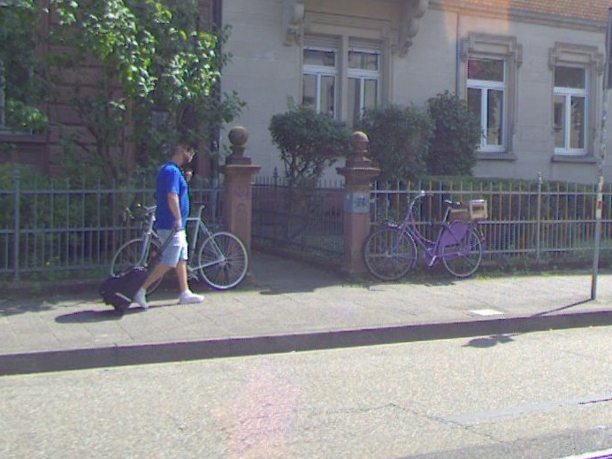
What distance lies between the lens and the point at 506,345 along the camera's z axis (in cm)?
808

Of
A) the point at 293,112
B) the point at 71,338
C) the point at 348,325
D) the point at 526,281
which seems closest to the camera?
the point at 71,338

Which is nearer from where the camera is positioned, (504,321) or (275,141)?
(504,321)

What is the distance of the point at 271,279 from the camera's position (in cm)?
1091

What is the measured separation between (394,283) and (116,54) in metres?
4.18

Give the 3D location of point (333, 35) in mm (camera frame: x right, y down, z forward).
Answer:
(594, -3844, 17816)

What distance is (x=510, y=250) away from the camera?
12567 millimetres

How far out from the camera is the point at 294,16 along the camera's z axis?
17.2m

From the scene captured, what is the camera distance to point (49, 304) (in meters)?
9.40

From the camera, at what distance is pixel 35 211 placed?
10547 millimetres

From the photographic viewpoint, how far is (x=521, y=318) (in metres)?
9.43

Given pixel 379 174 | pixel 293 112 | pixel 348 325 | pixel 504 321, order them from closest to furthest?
pixel 348 325 → pixel 504 321 → pixel 379 174 → pixel 293 112

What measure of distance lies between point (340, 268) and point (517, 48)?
10296 mm

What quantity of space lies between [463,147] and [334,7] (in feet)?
12.5

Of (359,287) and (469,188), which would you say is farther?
(469,188)

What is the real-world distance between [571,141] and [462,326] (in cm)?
1292

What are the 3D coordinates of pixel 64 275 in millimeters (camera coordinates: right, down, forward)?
(-2639, 476, 10074)

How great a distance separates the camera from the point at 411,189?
509 inches

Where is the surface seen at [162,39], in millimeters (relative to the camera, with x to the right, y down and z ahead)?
(-1822, -2363, 11382)

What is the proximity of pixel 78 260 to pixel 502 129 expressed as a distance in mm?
12121

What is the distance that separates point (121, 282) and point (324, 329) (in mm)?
2100

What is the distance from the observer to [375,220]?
38.0ft

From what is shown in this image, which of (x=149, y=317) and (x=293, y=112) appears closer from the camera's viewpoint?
(x=149, y=317)
